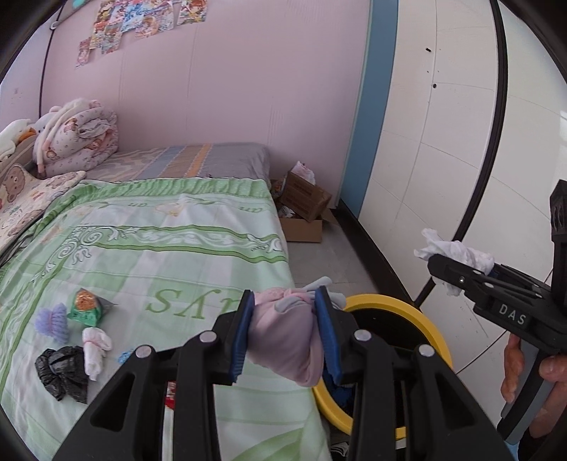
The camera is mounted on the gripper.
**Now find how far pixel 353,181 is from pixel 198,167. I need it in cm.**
105.9

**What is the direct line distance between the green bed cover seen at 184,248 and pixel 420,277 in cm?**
90.4

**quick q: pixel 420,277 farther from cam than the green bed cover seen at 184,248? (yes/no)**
yes

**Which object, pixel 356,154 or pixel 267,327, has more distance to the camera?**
pixel 356,154

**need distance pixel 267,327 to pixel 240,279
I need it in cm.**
29.3

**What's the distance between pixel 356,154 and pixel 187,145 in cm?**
119.1

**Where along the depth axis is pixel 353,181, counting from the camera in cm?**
147.2

